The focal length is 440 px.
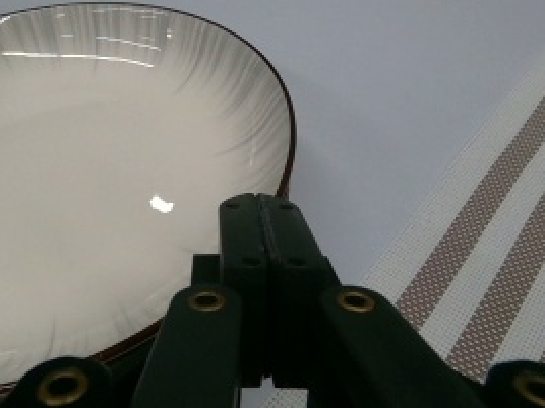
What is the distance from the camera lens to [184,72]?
0.656ft

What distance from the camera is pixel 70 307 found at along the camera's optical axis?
149 millimetres

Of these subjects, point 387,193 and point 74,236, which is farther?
point 387,193

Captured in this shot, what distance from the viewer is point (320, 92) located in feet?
0.790

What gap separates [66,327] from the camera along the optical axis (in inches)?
5.59

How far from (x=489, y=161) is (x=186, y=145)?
0.448 ft

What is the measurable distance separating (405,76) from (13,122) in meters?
0.207

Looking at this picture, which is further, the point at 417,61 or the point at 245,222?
the point at 417,61

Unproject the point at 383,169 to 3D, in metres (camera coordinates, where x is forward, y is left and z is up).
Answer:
(0.207, -0.049, 0.015)

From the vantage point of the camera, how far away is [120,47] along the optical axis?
207mm

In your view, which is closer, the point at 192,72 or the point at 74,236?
the point at 74,236

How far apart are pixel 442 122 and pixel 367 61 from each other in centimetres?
5.9

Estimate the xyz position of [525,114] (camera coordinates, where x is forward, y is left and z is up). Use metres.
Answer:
(0.236, -0.124, 0.044)

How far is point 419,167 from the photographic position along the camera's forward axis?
0.685 feet

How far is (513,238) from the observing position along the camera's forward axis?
186mm

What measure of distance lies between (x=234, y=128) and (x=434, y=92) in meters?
0.119

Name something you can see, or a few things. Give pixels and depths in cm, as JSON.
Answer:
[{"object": "striped mat", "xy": [537, 236], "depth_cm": 18.7}]

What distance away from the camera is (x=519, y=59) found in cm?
26.7
